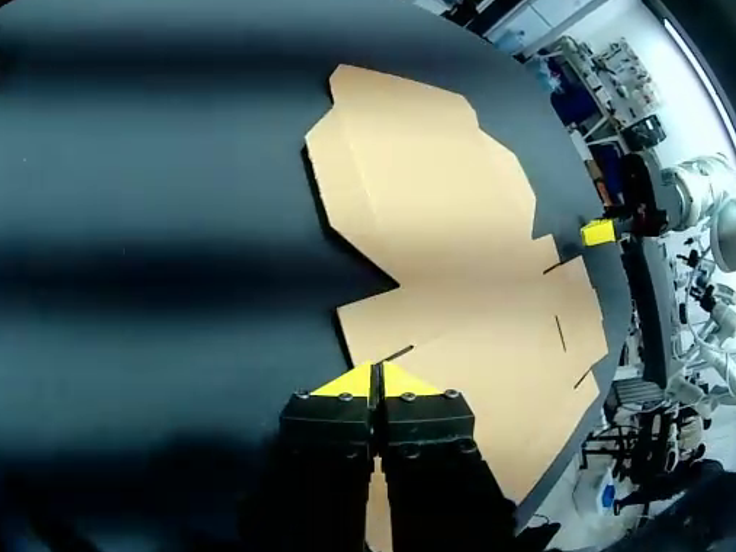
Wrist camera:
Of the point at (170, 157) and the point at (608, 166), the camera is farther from the point at (608, 166).
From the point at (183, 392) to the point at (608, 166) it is 4.55m.
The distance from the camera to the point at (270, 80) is 0.18m.
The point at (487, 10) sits 2.34m from the camera.
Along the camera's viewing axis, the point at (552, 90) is 2.61m out.
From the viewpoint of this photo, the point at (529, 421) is 0.22m away.
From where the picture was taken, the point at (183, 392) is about 0.11m away.
